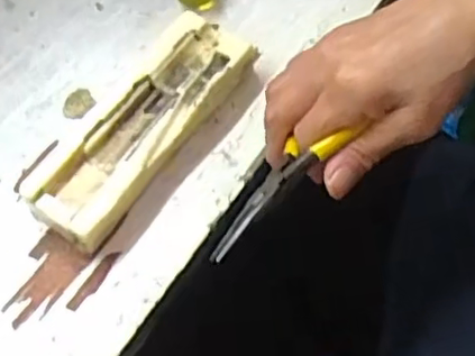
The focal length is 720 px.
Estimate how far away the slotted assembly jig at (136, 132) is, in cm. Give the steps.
Edges: (220, 26), (48, 228)
Real span ~ 13.8 cm
Span in pixels = sqrt((220 - 48)**2 + (228 - 26)**2) = 265 px
Depth = focal length * real span / span in pixels = 720 * 13.8 / 265 = 37.5 cm
